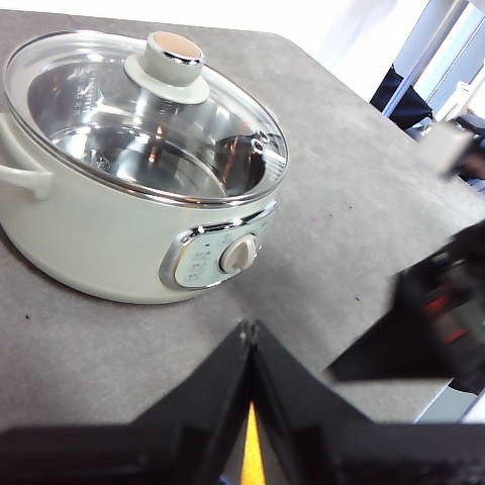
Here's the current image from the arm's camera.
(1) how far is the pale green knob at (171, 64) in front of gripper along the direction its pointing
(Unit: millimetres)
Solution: That'd be 266 mm.
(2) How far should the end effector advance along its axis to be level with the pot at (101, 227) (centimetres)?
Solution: Looks like 20.6 cm.
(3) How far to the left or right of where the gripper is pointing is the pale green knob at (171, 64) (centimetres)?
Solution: Just about 6.0 cm to the left.
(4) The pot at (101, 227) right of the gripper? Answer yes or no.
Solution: No.
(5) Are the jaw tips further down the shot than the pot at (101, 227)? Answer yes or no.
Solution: Yes.
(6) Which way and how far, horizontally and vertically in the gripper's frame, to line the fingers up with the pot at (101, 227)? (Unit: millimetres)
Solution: It's 107 mm to the left and 34 mm down.
